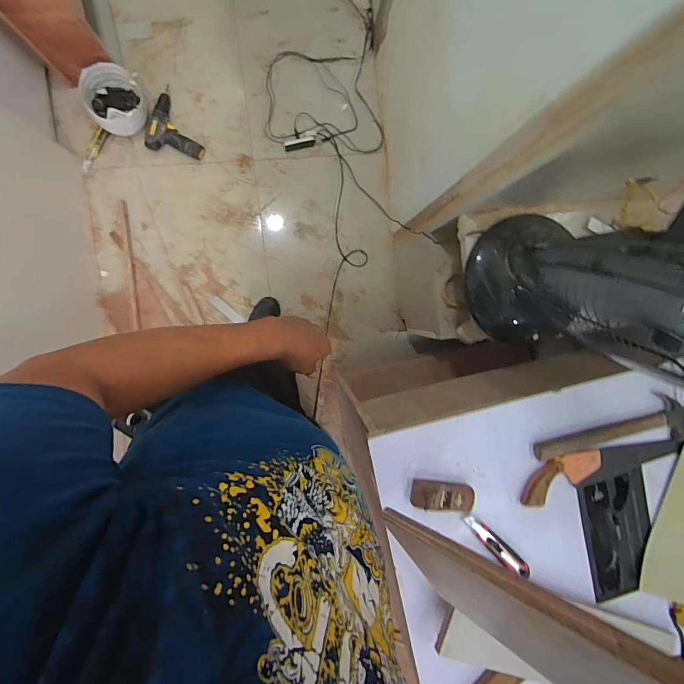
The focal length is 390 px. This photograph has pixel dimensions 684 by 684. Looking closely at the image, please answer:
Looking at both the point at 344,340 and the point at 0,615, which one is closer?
the point at 0,615

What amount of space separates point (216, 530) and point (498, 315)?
0.826 meters

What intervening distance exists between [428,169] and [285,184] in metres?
0.579

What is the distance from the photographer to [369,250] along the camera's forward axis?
1463mm

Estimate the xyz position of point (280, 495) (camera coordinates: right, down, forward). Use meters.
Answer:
(-0.042, 0.104, 0.265)

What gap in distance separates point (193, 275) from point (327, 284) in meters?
0.498

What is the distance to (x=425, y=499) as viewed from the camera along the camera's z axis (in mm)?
665

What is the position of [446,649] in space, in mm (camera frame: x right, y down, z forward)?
(177, 519, 658)

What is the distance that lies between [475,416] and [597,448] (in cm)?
24.4

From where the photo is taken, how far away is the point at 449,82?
35.66 inches

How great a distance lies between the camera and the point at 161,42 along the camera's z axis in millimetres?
1342

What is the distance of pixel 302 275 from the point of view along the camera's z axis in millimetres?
1490

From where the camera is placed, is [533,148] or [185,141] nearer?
[533,148]

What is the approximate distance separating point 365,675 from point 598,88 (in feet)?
2.040

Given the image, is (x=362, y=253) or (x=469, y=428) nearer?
(x=469, y=428)

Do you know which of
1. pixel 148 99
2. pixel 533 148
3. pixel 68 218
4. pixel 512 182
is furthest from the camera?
pixel 148 99

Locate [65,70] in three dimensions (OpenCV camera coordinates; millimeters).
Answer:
(-850, -837, 1191)

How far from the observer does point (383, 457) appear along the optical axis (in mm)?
694

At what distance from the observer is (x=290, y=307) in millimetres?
1496

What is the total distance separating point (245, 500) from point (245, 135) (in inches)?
57.47

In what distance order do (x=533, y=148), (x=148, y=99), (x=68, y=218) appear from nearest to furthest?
(x=533, y=148)
(x=68, y=218)
(x=148, y=99)

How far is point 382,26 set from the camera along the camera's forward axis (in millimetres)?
1286

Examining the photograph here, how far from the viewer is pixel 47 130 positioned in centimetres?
131.0
